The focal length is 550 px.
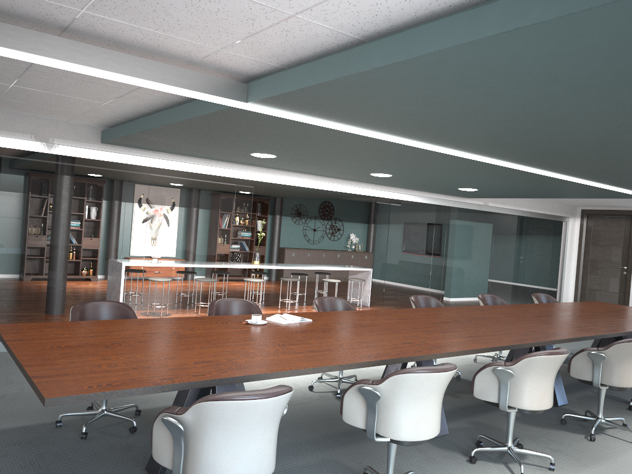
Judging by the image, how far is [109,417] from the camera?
3.64 m

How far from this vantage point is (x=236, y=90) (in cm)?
303

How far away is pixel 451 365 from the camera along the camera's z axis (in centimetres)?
260

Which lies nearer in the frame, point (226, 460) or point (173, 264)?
point (226, 460)

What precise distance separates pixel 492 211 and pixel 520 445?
20.7ft

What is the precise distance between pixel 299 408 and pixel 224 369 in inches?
73.4

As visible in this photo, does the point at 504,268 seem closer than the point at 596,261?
Yes

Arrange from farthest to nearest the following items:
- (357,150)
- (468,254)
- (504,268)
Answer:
1. (504,268)
2. (468,254)
3. (357,150)

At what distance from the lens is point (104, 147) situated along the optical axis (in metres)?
5.42

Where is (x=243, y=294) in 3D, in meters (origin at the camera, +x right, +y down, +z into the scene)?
(-0.87, 0.69, 6.58)

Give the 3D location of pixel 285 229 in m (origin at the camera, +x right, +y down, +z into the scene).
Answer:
(-0.78, -0.18, 13.91)

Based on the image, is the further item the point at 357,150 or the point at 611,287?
the point at 611,287

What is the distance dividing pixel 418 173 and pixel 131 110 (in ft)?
9.86

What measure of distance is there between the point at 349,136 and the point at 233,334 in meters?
1.64

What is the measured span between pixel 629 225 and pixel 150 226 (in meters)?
8.74

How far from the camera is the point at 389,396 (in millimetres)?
2566

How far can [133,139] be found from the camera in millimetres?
4903

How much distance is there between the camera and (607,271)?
34.3ft

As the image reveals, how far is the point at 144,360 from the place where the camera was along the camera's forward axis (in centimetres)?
247

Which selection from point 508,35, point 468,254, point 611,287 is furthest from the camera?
point 611,287

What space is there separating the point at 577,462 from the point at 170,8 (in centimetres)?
351

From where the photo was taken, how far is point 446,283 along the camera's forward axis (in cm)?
881

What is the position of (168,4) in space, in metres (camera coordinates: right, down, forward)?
(-0.58, -0.91, 2.15)
